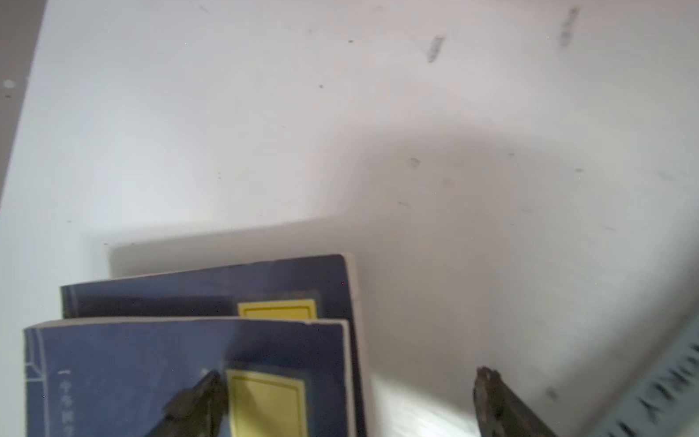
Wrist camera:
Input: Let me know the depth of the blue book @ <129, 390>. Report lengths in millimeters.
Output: About 106 mm from the camera.
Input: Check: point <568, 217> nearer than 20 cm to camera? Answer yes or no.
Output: Yes
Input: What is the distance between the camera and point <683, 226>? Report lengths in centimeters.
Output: About 9 cm from the camera.
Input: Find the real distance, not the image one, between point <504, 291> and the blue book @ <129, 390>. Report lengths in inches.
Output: Best guess: 5 in.
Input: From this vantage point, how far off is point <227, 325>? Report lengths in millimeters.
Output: 95 mm, roughly.
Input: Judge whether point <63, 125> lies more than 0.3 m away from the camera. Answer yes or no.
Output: No
